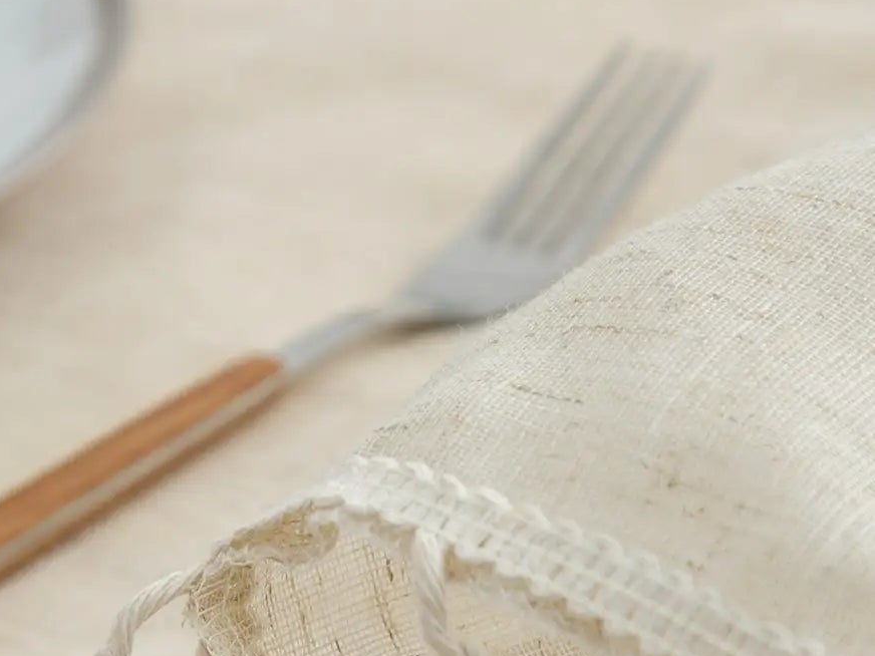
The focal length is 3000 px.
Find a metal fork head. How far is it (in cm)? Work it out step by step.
Position in the image: (559, 193)
Endpoints: (429, 321), (687, 59)
Size in the image = √((687 − 429)² + (321 − 59)²) = 368 px
Physical size ≈ 5.7 cm
Depth = focal length × physical size / size in the image = 3000 × 5.7 / 368 = 46.5 cm
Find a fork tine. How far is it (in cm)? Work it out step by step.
Position in the image: (634, 156)
Endpoints: (567, 253), (700, 63)
Size in the image = √((700 − 567)² + (253 − 63)²) = 232 px
Physical size ≈ 3.7 cm
Depth = focal length × physical size / size in the image = 3000 × 3.7 / 232 = 47.8 cm
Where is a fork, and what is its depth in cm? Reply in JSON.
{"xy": [215, 405], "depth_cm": 41.4}
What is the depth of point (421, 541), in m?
0.293
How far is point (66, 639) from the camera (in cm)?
38.6
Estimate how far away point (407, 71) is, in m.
0.517
